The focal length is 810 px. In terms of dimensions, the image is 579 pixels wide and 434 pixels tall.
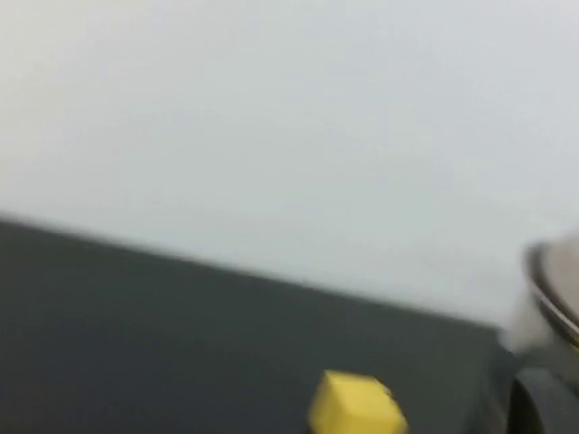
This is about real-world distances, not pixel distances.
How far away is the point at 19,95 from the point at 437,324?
400 millimetres

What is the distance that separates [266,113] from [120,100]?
11.4cm

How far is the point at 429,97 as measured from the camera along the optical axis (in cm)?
65.9

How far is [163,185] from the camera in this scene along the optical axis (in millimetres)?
652

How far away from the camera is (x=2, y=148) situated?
61.7 centimetres

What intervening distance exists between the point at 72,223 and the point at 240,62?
0.188 meters

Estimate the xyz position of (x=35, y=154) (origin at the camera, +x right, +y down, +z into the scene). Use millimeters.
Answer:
(-196, -49, 623)

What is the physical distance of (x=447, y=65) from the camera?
65.0 centimetres

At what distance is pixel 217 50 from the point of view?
24.20 inches

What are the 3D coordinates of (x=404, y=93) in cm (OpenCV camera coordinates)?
(9.1, -9.8, 65.4)

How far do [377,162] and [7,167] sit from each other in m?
0.295

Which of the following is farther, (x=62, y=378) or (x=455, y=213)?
(x=455, y=213)

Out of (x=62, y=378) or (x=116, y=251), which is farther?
(x=116, y=251)

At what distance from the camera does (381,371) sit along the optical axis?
0.618 meters

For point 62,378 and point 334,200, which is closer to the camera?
point 62,378

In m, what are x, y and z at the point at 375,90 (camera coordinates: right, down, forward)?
(0.068, -0.100, 0.649)

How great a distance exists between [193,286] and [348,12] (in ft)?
0.814

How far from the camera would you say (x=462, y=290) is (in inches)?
29.27

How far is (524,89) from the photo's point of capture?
0.668 metres

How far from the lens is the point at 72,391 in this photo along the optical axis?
48.7cm

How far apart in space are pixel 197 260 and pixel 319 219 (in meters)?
0.109
